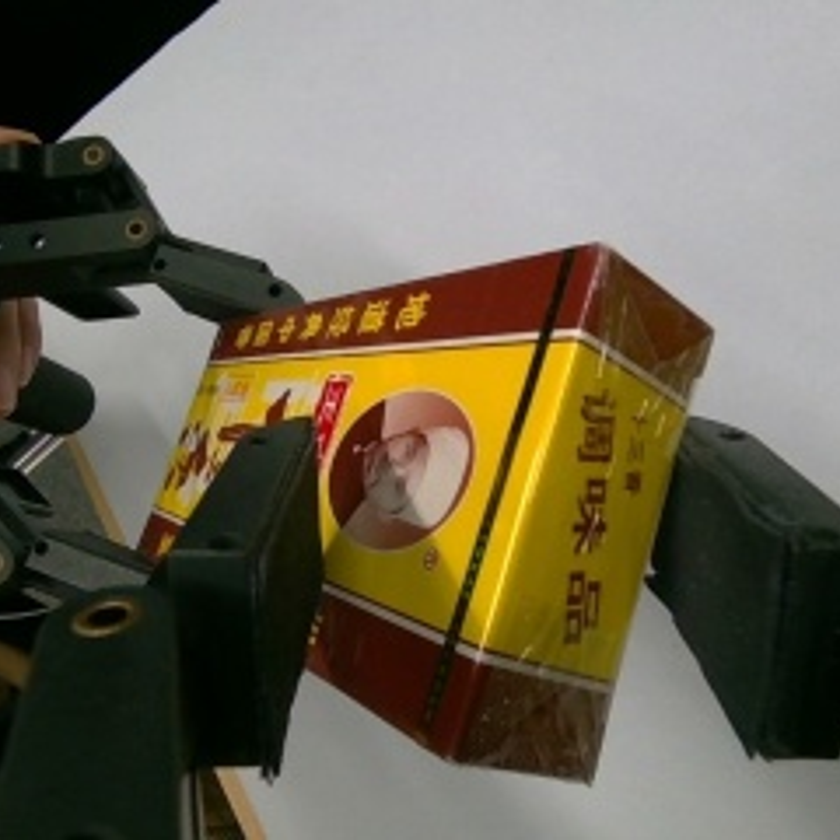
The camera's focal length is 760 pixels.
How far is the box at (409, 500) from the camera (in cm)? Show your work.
Physical span ~ 5.4 cm
Endpoints: (356, 699), (472, 269)
Span in the image = sqrt((472 - 356)**2 + (699 - 269)**2) = 445 px
Depth = focal length * physical span / span in the image = 760 * 5.4 / 445 = 9.2 cm
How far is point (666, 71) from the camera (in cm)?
32.1
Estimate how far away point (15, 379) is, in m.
0.202
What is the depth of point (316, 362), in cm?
13.8
